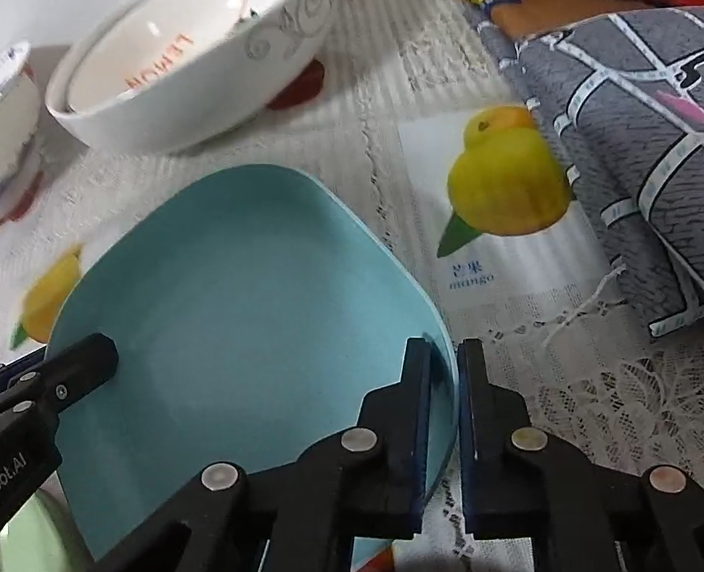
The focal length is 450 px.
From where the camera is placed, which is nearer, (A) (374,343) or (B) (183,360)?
(A) (374,343)

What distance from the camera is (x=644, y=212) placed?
113mm

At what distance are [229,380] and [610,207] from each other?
0.476 ft

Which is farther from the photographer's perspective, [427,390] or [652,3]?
[652,3]

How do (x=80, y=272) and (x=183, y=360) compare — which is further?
(x=80, y=272)

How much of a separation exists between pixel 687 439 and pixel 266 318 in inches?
5.94

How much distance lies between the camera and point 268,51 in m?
0.178

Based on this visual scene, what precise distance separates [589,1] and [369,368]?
25.1 centimetres

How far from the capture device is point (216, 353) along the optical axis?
15.9 centimetres

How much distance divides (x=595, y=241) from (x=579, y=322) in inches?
1.40

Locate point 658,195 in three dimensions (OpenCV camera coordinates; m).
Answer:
(0.088, -0.025, 0.105)

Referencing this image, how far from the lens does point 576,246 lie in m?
0.154

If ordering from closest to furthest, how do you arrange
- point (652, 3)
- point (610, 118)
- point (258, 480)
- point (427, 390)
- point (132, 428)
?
point (258, 480) → point (427, 390) → point (610, 118) → point (132, 428) → point (652, 3)

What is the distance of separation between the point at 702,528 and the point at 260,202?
163 millimetres

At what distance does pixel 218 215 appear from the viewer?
168mm

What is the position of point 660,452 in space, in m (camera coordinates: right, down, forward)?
(0.096, 0.058, 0.112)

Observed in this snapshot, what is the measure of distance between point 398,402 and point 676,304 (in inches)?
3.68

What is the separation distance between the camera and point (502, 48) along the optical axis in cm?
20.5

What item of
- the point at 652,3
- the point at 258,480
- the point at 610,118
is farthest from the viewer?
the point at 652,3

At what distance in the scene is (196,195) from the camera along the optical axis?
16.3cm

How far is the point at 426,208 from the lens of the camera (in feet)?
0.585

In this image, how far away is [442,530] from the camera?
0.126 metres

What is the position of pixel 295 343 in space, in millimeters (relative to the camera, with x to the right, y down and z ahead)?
(-19, 20, 152)
